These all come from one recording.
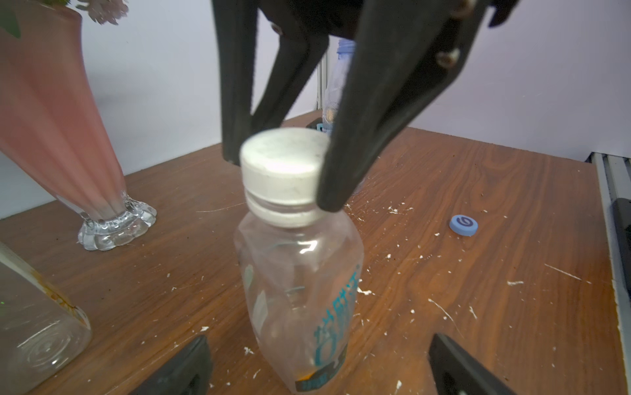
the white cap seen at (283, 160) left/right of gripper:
left
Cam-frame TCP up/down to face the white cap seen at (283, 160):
up
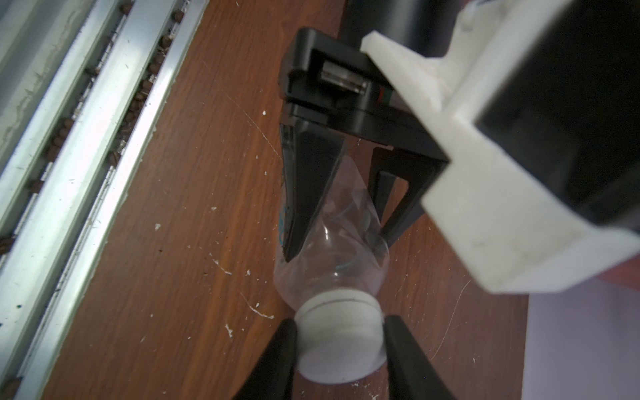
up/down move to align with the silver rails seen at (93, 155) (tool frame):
43 mm up
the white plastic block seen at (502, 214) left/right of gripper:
right
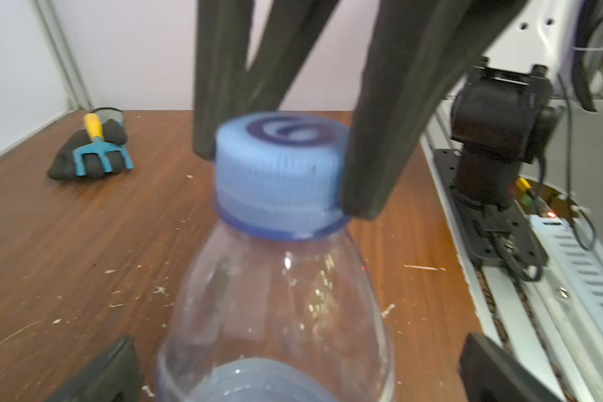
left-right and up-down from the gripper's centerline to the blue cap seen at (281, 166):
3 mm left; 58 mm up
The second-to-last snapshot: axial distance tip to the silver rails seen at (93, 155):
98 mm
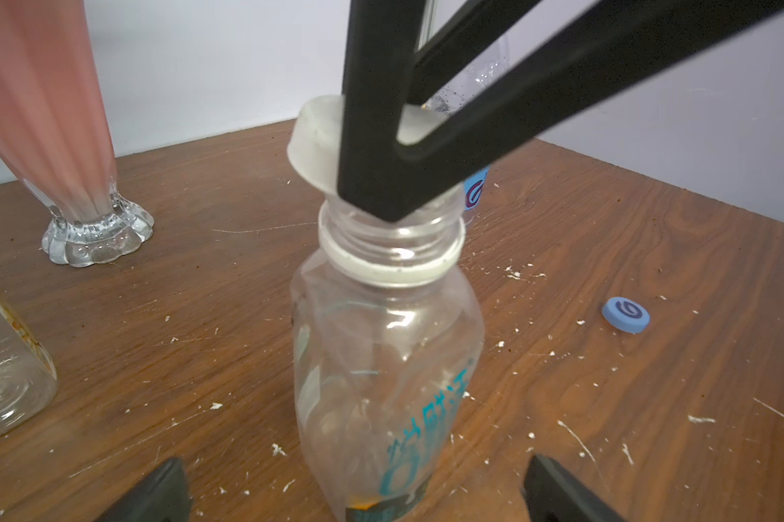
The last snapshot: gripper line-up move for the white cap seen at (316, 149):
8 mm left; 77 mm up
